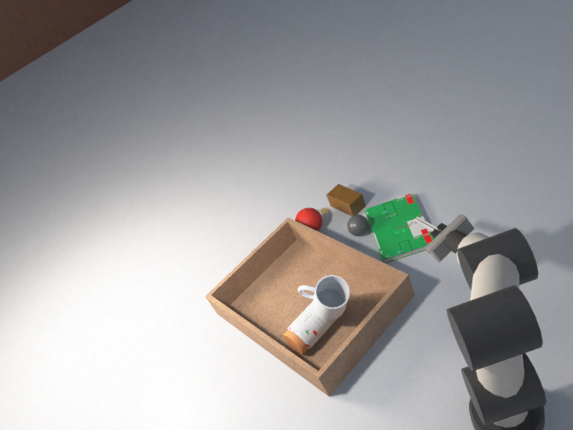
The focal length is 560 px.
camera depth of the spot at <315, 376> ... 1.12 m
the ball at <357, 225> depth (from camera) ... 1.42 m
the spot at <280, 339>–the ball at <357, 225> distance ... 0.35 m
nearer to lens (the block at <346, 200> / the mug at <329, 296>) ... the mug
the book at <398, 229> camera range ... 1.41 m
the spot at <280, 339> distance to camera ... 1.31 m
range the block at <346, 200> to the mug at <329, 296> ... 0.35 m
the spot at <419, 15> camera range ... 2.22 m
